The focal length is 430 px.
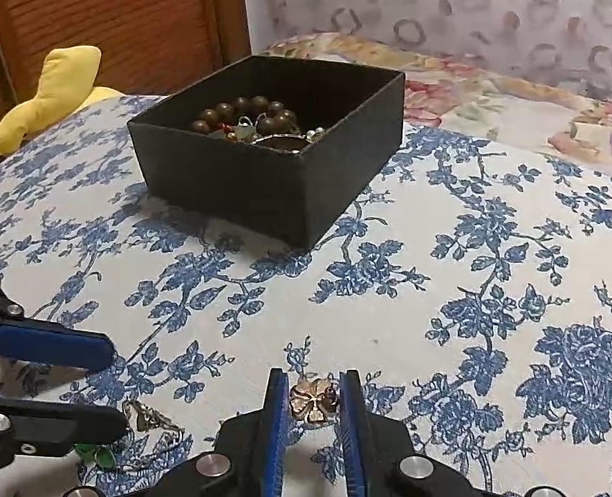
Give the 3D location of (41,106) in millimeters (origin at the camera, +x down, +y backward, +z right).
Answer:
(-242, -576, -434)

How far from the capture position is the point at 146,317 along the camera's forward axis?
0.195 meters

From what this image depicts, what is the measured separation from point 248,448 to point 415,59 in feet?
4.655

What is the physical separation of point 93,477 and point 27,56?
3.125 ft

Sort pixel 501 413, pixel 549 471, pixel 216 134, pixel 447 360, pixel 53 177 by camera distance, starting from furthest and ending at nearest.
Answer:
1. pixel 53 177
2. pixel 216 134
3. pixel 447 360
4. pixel 501 413
5. pixel 549 471

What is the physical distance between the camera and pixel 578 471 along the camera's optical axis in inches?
4.65

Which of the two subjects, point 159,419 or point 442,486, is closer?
point 442,486

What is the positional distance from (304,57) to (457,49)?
987 mm

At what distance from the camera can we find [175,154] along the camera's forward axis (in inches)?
8.99

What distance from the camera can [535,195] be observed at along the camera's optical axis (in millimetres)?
242

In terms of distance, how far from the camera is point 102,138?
1.206 ft

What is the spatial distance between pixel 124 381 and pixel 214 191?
0.371ft

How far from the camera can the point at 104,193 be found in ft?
0.946

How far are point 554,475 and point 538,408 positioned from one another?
0.029 m

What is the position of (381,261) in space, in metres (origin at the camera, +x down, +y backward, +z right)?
(0.006, -0.209, 0.037)

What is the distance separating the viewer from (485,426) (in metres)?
0.139

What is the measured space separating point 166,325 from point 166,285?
2.8 cm

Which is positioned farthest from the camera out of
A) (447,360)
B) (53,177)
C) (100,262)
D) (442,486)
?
(53,177)

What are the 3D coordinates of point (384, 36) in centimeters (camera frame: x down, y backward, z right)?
(-107.1, -193.5, 38.8)

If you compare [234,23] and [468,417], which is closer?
[468,417]

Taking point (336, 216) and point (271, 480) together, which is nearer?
point (271, 480)

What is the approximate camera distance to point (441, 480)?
0.071 metres

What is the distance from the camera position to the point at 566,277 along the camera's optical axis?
18.9 centimetres
